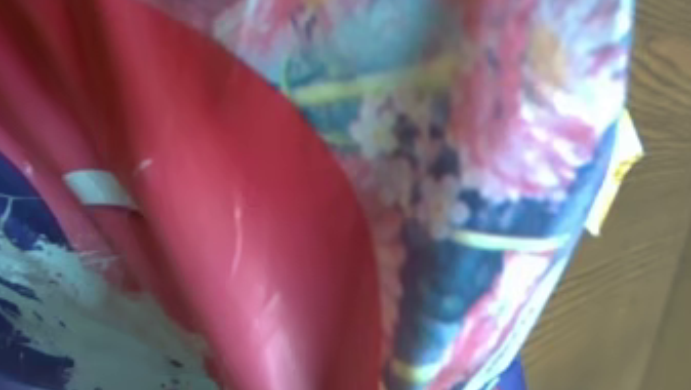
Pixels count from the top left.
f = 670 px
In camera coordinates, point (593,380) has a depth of 23.0 inches.
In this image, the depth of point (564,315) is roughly 18.8 inches.
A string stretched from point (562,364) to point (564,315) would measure 2.1 inches.
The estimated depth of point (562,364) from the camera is 20.0 inches.
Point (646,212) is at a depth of 21.8 inches.
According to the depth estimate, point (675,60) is 19.6 inches from the camera.
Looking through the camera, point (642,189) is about 20.9 inches away.
